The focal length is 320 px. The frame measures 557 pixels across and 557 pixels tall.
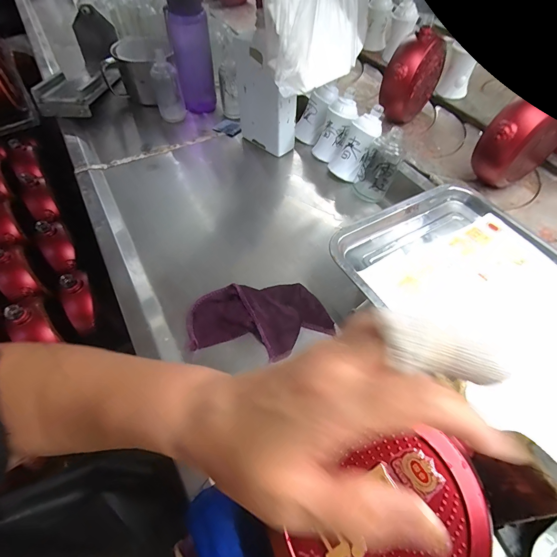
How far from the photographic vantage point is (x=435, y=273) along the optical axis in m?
0.392

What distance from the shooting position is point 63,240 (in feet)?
2.058

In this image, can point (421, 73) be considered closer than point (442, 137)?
Yes

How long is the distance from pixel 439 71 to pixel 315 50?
0.322 m

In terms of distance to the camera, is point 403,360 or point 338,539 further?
point 338,539

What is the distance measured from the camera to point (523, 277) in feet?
1.284

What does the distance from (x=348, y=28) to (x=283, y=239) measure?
41.9 centimetres

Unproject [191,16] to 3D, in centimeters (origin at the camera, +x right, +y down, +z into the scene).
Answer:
(-15.8, -47.5, 58.7)

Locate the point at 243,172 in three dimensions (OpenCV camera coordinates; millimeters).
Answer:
(-73, -219, 667)

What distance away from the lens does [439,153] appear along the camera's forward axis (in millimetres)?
586

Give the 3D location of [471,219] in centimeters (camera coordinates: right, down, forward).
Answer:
(26.8, -8.2, 45.0)

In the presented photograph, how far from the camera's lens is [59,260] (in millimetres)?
616

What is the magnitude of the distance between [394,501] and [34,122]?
1.075 metres

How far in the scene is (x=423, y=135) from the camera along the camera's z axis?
62.1 centimetres

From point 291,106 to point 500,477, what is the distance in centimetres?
56.3

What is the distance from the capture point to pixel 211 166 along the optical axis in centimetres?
66.0

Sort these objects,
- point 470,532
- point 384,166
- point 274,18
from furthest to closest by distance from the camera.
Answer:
point 384,166 → point 274,18 → point 470,532

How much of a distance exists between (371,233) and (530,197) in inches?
11.81

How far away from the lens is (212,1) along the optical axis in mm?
1064

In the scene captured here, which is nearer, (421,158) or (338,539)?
(338,539)

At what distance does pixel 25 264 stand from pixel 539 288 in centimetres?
80.1

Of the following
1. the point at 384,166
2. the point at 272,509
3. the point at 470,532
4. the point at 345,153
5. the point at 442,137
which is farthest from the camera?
the point at 442,137

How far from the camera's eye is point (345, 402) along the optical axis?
131 mm
